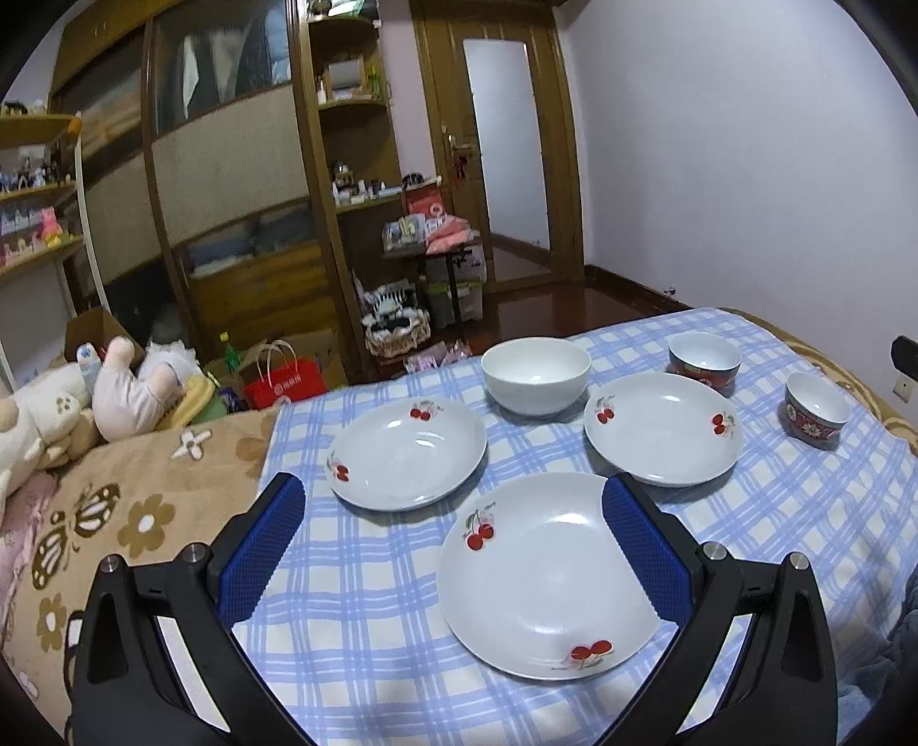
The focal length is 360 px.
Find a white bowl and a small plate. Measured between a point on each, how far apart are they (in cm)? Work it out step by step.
White bowl: at (531, 364), depth ≈ 47.4 cm
Small plate: at (403, 454), depth ≈ 40.9 cm
Gap in the image plane ≈ 19.7 cm
Depth gap = 47.4 - 40.9 = 6.5 cm
Distance = √(gap in the image plane² + depth gap²) = √(19.7² + 6.5²) = 20.7 cm
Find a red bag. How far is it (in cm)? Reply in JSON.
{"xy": [294, 381], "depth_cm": 97.3}
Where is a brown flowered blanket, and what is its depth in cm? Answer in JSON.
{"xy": [170, 496], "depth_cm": 36.3}
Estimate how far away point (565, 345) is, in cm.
45.9
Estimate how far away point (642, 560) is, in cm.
7.6
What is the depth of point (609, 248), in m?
1.984
